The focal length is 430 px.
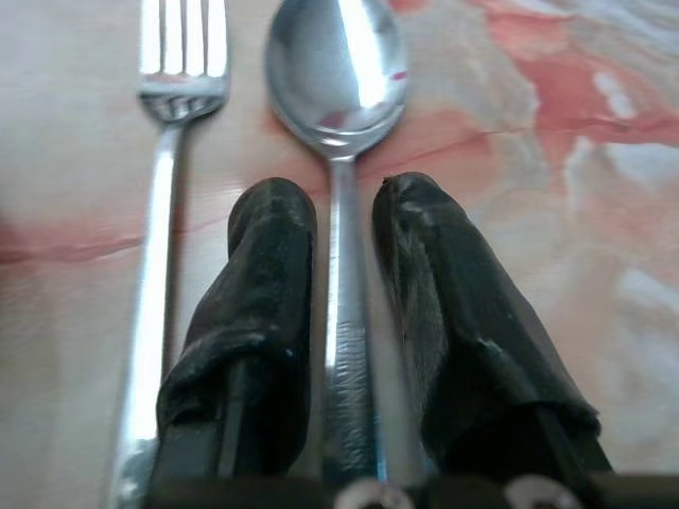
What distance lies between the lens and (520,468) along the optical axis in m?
0.098

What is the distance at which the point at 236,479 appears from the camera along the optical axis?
7.5cm

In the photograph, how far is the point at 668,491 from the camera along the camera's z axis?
7.8 centimetres

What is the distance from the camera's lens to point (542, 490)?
0.270ft

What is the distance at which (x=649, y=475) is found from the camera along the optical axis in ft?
0.278
